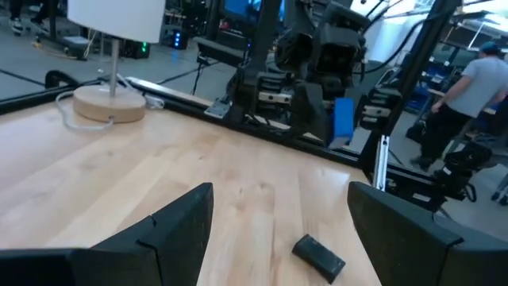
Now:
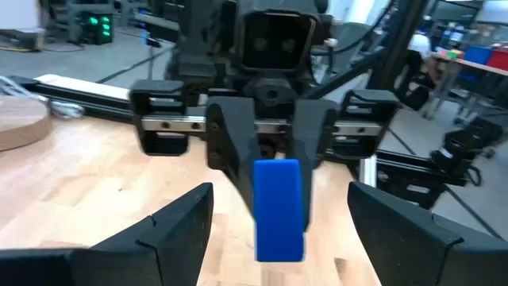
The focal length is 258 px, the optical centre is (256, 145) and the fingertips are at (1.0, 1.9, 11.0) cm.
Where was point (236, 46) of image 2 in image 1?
[313, 59]
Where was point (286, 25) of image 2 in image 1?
[342, 49]
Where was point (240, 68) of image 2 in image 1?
[314, 71]
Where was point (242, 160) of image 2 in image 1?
[317, 113]
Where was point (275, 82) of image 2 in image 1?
[333, 78]
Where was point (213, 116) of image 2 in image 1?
[299, 92]
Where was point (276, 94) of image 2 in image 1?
[333, 85]
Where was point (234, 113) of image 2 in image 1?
[312, 90]
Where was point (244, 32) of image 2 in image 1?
[321, 52]
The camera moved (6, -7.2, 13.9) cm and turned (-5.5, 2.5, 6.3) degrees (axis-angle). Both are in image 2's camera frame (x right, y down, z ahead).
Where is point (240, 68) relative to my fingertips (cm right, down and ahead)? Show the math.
Match in image 1: (314, 71)
Lens distortion: small
Without the rotation = (314, 71) rotated by (5.5, -2.5, -6.3) degrees = (294, 39)
Disparity in x = 294 - 240 = 54 px
Pixels from centre = 294 - 256 = 38 px
Depth = (focal length · move right - pixels from centre · move ahead) / disparity = (258 · 6 - 38 · 13.9) / 54 = (1548 - 528.2) / 54 = 1019.8 / 54 = 18.9 cm
Right of the camera = (x - centre x) · depth / focal length = (240 - 256) · 18.9 / 258 = -1.2 cm
Down from the camera = (y - centre y) · depth / focal length = (68 - 145) · 18.9 / 258 = -5.6 cm
Offset = (right, down, depth) - fingertips = (-1.2, -5.6, 18.9) - (1.0, 1.9, 11.0) = (-2.2, -7.5, 7.9) cm
Between the fingers? no
